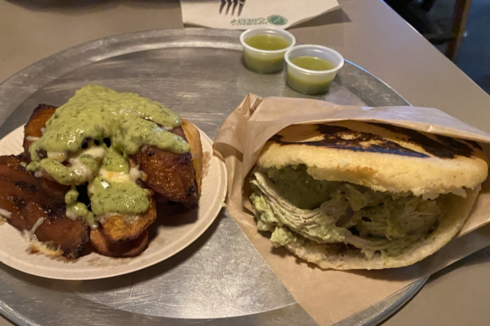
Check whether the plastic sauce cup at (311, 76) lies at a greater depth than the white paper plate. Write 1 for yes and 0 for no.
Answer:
1
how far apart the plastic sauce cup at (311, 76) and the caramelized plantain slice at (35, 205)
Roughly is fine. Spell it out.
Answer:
Twenty-five centimetres
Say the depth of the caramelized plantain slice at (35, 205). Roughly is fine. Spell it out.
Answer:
Thirty-four centimetres
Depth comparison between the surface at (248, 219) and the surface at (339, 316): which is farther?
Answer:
The surface at (248, 219)
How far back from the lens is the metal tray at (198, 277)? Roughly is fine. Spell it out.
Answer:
Thirty-five centimetres
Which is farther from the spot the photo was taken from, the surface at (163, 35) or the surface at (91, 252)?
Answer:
The surface at (163, 35)
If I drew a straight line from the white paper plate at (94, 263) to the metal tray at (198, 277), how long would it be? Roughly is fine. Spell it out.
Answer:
Six centimetres
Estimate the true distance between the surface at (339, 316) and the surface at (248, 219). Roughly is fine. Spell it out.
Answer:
Nine centimetres
